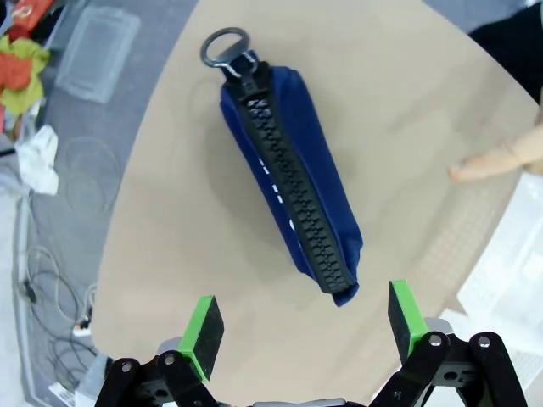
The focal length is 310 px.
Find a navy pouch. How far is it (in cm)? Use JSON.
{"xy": [266, 105], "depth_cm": 19.7}
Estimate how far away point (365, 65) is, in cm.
27.5
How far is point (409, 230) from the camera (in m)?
0.327
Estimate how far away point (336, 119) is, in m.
0.291
